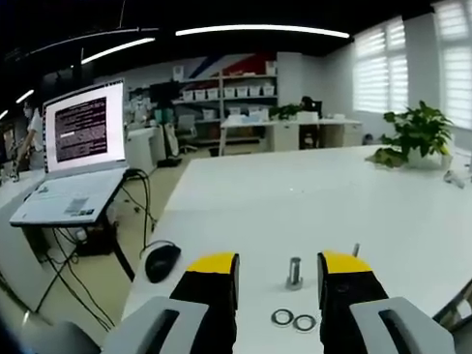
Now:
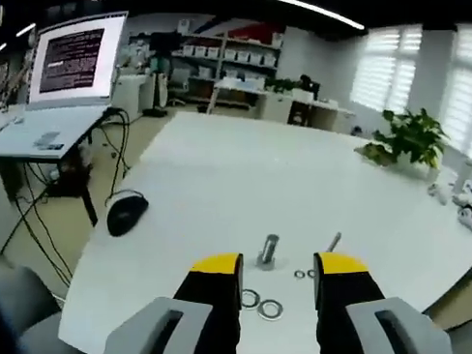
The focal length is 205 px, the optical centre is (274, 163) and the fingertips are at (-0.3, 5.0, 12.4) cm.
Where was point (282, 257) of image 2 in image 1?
[310, 278]
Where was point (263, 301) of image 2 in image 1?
[297, 317]
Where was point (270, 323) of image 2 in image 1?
[304, 335]
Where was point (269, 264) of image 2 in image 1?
[297, 284]
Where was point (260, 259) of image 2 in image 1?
[289, 281]
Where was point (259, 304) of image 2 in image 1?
[293, 320]
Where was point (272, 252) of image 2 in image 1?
[298, 273]
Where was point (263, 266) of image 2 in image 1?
[292, 287]
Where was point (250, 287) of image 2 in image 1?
[282, 307]
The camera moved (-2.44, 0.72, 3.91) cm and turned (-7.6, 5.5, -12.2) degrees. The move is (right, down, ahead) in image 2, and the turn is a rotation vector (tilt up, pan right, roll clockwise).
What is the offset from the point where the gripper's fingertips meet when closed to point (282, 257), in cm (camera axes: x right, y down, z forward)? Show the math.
Match in image 1: (310, 278)
Lens distortion: too large to triangulate
Depth ≈ 34.4 cm
Right of the camera ≈ 1.5 cm
Down from the camera ≈ 17.2 cm
From the fingertips = (right, down, depth) − fingertips = (1.5, 17.2, 34.4) − (-0.3, 5.0, 12.4) = (1.8, 12.2, 22.0) cm
Between the fingers? no
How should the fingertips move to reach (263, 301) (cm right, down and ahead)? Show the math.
Match in image 1: (297, 317)
Lens distortion: too large to triangulate
Depth ≈ 25.4 cm
Right of the camera ≈ -1.7 cm
Down from the camera ≈ 20.5 cm
From the fingertips = (right, down, depth) − fingertips = (-1.7, 20.5, 25.4) − (-0.3, 5.0, 12.4) = (-1.4, 15.5, 13.0) cm
Between the fingers? no
